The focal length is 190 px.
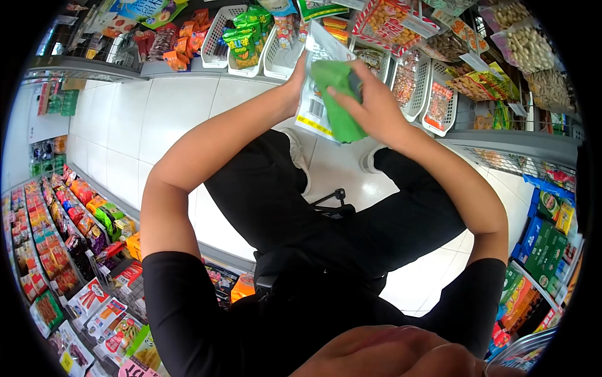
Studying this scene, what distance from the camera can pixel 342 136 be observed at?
0.30m

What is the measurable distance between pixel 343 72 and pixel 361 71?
0.03 metres

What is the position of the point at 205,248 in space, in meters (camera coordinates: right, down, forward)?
(-0.439, 0.282, 0.837)

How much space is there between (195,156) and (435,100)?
0.76 meters

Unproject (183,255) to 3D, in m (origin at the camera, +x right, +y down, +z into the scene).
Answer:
(-0.132, 0.076, 0.188)

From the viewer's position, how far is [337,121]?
11.26 inches

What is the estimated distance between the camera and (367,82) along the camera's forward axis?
209 mm

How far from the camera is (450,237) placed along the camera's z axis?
284 mm

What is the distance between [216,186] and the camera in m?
0.35

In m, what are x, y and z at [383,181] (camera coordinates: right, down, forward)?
(0.392, -0.040, 0.799)

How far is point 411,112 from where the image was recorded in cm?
55.3

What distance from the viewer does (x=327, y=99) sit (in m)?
0.26

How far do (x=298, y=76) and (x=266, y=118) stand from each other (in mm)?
83

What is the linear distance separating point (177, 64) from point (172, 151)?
62.5cm

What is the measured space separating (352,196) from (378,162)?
213mm

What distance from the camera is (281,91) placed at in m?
0.27

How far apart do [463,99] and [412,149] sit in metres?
0.70

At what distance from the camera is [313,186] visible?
2.654 feet
